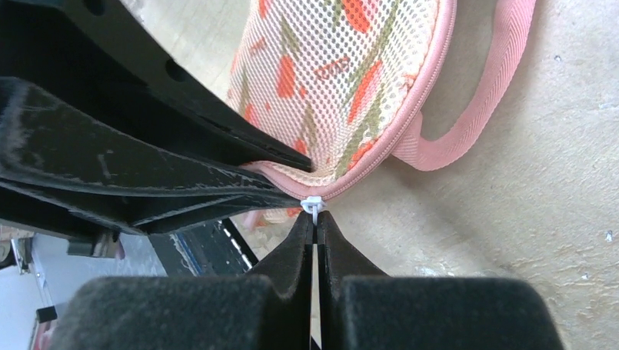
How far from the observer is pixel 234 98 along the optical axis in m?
0.184

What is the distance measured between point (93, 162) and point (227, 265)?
223mm

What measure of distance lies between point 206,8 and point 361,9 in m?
0.228

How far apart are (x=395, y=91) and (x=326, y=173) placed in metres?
0.040

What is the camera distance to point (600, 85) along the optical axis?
134 millimetres

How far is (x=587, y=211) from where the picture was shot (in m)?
0.137

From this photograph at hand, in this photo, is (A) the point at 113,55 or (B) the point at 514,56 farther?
(B) the point at 514,56

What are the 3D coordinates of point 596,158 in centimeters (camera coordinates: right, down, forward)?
(12.1, -0.7, 13.5)

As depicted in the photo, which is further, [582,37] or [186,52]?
[186,52]

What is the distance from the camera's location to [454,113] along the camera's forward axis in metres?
0.172

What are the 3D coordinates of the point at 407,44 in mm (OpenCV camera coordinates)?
(35, -47, 120)

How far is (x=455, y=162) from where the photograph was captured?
0.173 metres

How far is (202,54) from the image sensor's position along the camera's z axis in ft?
1.045

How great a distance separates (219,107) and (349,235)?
0.124 m

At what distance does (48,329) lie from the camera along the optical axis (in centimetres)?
62.3

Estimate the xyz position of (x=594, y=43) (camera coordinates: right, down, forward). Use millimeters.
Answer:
(120, -55, 135)

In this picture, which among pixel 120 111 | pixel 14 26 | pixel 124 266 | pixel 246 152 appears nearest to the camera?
pixel 14 26

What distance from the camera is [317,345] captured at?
0.270 feet

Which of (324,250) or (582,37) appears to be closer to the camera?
(324,250)

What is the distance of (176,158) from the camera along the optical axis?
0.116 meters

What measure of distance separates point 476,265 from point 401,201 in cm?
5.2

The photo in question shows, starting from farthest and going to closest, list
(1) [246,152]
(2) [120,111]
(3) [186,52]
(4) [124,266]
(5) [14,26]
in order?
(4) [124,266], (3) [186,52], (1) [246,152], (2) [120,111], (5) [14,26]

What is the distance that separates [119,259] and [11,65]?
1.364ft
